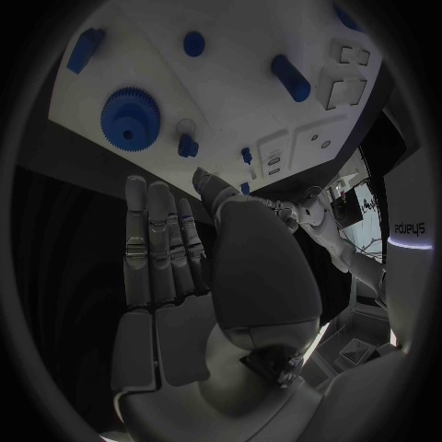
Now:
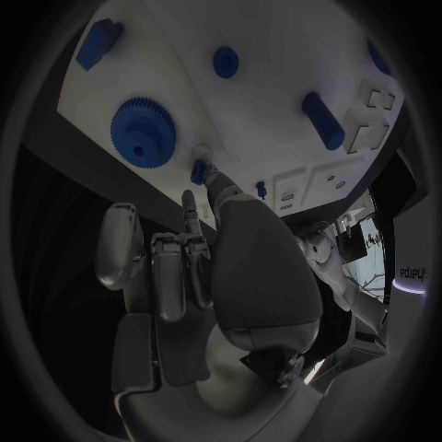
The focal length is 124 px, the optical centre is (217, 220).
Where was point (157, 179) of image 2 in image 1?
[148, 161]
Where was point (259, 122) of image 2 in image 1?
[233, 89]
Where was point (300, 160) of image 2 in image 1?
[281, 122]
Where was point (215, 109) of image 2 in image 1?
[192, 84]
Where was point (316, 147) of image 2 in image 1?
[294, 108]
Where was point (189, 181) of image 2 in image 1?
[177, 156]
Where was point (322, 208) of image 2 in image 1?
[312, 171]
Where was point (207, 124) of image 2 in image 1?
[187, 100]
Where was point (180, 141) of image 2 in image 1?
[165, 120]
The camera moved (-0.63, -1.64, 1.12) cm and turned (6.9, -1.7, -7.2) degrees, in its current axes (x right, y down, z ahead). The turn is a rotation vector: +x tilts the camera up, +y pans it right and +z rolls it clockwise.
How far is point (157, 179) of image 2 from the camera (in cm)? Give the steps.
Same point in image 1: (148, 161)
Lens distortion: too large to triangulate
Estimated depth ≈ 15.5 cm
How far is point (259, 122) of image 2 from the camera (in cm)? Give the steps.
Same point in image 1: (233, 89)
Lens distortion: too large to triangulate
Estimated depth ≈ 8.6 cm
